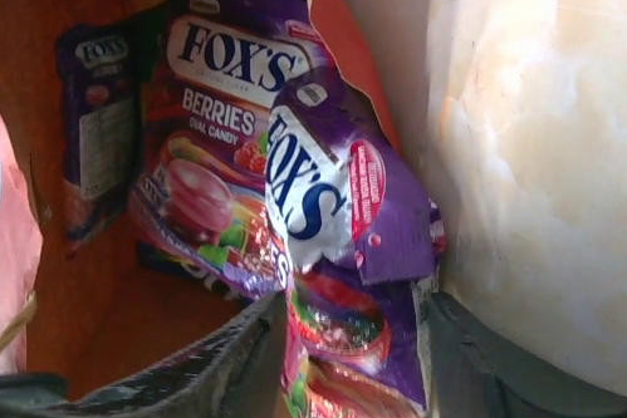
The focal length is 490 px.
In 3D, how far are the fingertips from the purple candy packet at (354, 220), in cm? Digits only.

2.6

